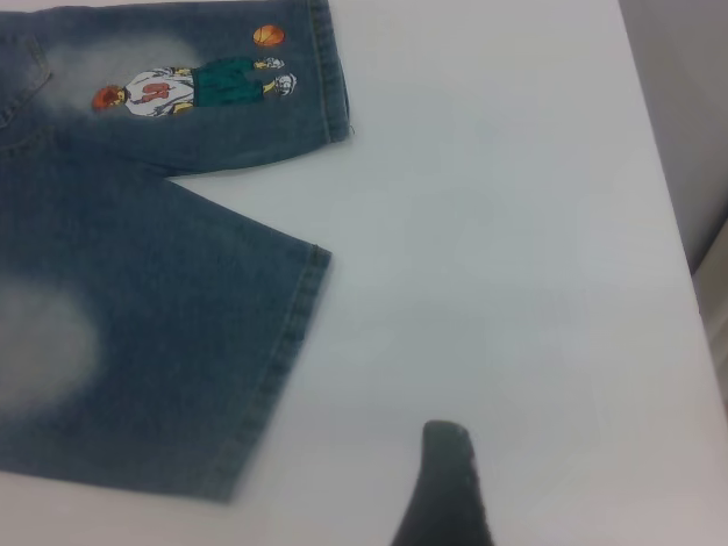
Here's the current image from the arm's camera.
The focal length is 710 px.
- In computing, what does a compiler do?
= It translates source code into a lower-level form, such as machine code, that a computer can run.
- What's the distance to the point at (x=600, y=444) from the camera position? Measure in cm. Just the number.
= 43
- Is it the point at (x=491, y=83) or the point at (x=678, y=346) that's farther from the camera?
= point at (x=491, y=83)
- camera-to-point at (x=489, y=130) minus camera-to-point at (x=120, y=359)? Measure in cm. Just the number.
= 10
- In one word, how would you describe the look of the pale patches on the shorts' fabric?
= Faded
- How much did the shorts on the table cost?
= Can't tell from the photo
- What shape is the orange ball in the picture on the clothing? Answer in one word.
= Round
- Depth estimate for the leg hem at pixel (x=278, y=367), please. Measure in cm. Just the number.
= 47
